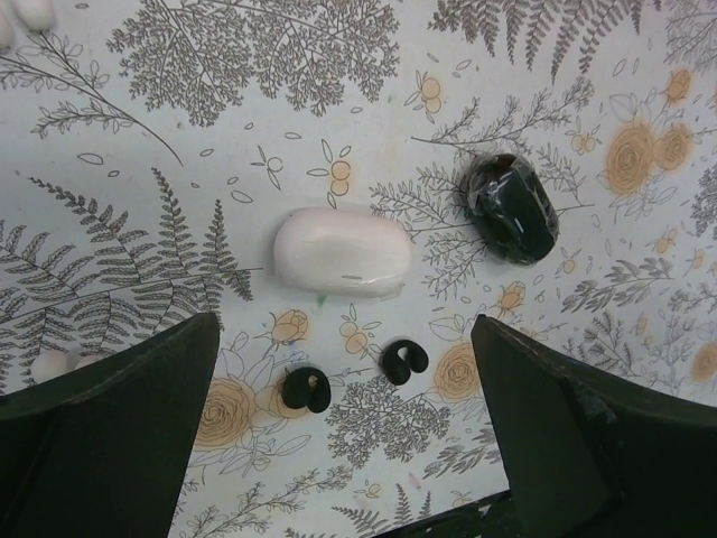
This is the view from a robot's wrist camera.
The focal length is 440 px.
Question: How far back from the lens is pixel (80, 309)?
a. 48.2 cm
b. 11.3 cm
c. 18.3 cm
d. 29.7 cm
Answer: c.

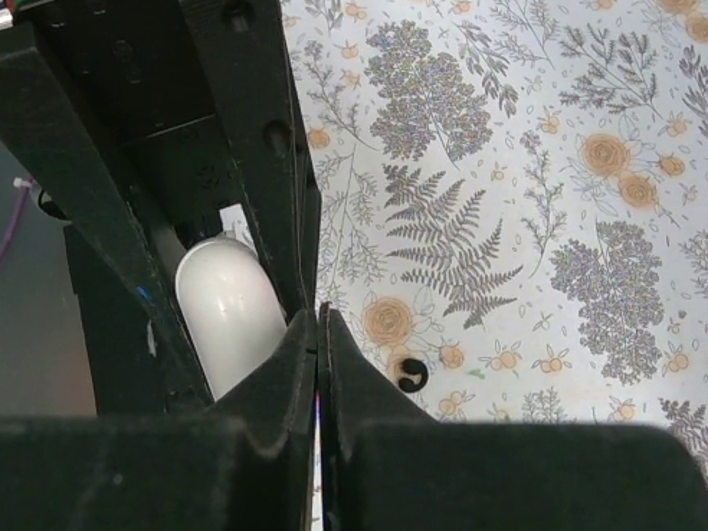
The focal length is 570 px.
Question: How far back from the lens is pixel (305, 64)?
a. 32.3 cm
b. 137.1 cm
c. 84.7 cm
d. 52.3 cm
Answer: d.

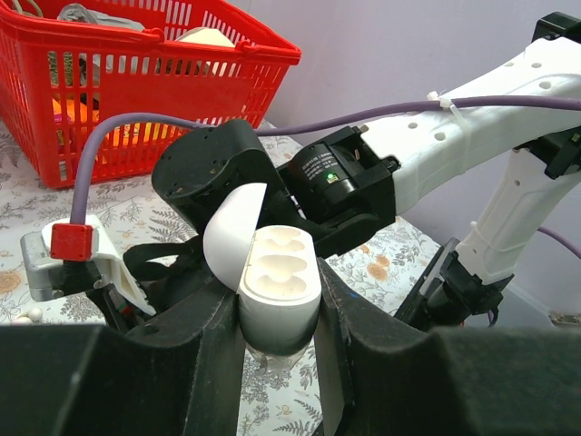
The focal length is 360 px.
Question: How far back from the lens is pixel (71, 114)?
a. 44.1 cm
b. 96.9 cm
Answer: a.

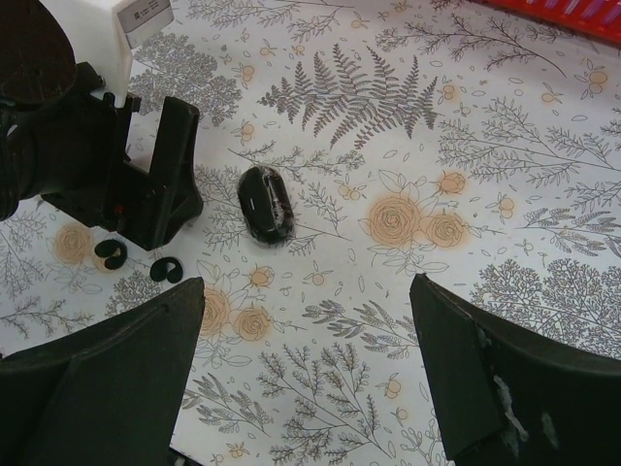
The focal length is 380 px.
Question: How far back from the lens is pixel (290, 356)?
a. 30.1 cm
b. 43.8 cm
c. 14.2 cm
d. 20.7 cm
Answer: a.

